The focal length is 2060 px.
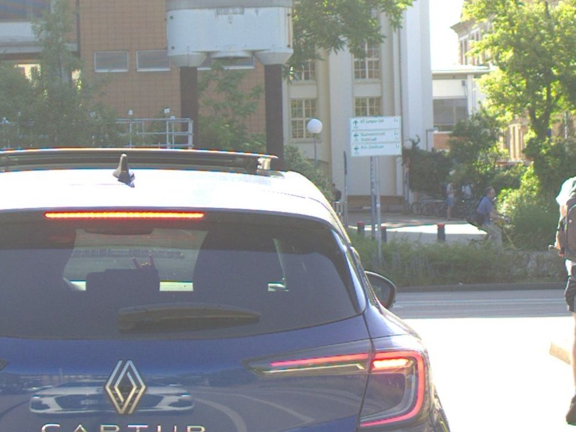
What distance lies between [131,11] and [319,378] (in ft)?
246

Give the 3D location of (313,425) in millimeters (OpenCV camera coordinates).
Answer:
(59, 494, 4914)

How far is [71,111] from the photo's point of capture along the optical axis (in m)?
41.0

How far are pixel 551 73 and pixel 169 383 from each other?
73076 millimetres

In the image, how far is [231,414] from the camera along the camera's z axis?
191 inches

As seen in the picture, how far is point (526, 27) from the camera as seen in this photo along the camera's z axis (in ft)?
250

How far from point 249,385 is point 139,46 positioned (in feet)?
246

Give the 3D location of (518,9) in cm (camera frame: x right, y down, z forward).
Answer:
(880, -786, 7918)

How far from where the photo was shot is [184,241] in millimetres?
5191

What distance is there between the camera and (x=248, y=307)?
4.94 metres

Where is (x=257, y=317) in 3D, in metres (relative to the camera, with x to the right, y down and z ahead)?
(-0.07, 0.24, 5.00)

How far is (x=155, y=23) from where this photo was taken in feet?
260

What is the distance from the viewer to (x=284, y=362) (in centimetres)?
497

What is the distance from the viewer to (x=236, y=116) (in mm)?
63853

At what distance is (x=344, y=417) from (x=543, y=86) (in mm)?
75485

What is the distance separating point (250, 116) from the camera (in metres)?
67.0

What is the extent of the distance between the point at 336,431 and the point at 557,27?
237 feet
